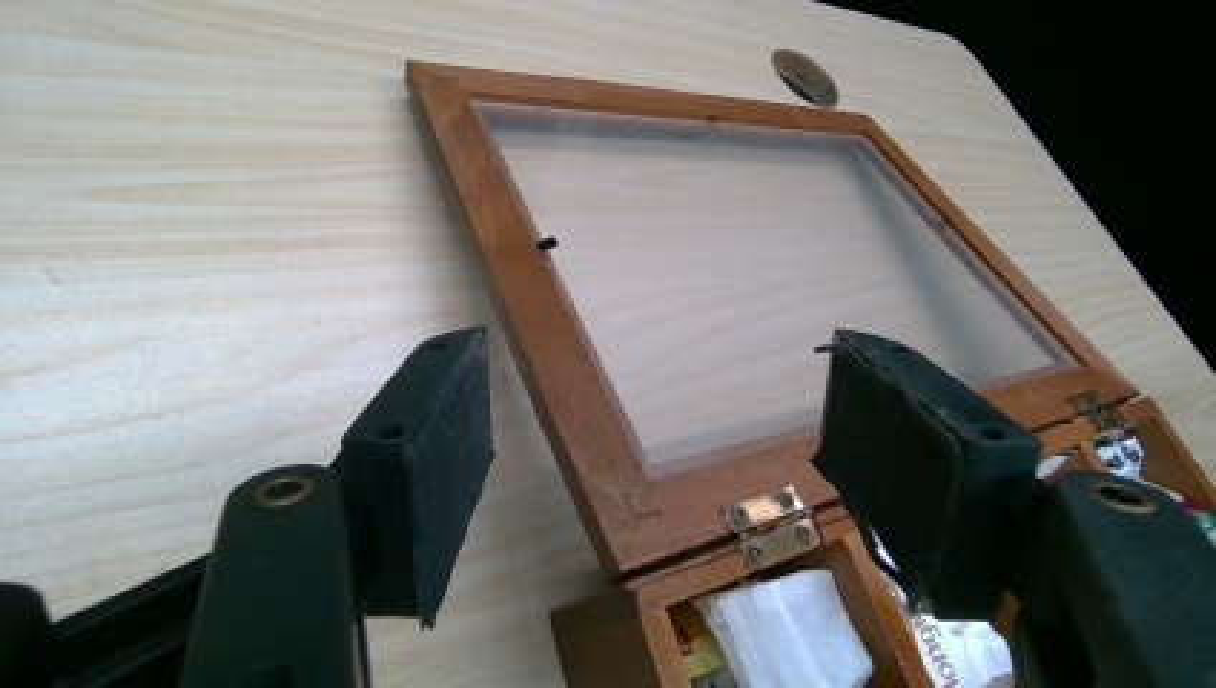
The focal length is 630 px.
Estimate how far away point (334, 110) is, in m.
0.219
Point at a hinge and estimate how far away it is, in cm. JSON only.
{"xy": [770, 523], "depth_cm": 15.0}
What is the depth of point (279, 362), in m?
0.170
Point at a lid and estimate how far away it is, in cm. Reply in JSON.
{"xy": [704, 227], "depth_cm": 27.1}
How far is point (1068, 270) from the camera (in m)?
0.406
